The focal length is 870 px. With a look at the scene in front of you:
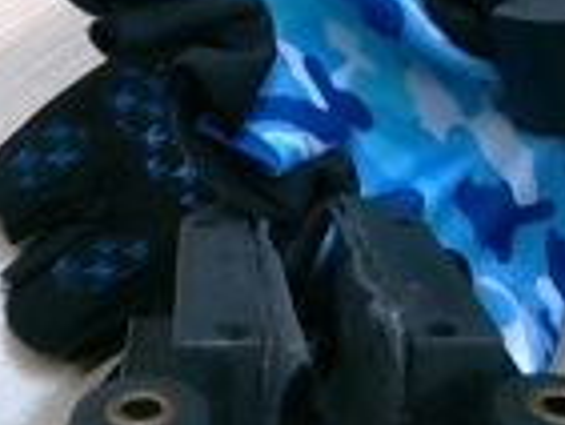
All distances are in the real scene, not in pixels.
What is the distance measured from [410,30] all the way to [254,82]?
0.029 metres

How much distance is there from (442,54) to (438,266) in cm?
4.5

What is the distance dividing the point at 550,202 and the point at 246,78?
0.205ft

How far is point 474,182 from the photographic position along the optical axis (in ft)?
0.429

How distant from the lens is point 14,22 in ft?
0.611

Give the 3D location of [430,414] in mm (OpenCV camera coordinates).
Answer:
(12, 16, 70)

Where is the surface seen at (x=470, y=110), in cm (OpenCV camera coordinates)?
(2.7, -1.5, 12.8)

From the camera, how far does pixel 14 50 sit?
0.182 metres

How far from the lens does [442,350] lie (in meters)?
0.069

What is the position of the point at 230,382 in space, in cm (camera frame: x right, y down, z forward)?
(-0.4, 1.4, 6.9)

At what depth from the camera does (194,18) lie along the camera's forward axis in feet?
0.310

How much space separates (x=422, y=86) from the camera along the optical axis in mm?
123

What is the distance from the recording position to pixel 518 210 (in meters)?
0.135

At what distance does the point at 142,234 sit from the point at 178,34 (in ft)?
0.214

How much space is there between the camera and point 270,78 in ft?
0.341

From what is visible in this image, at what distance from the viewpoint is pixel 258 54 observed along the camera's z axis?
0.321 ft
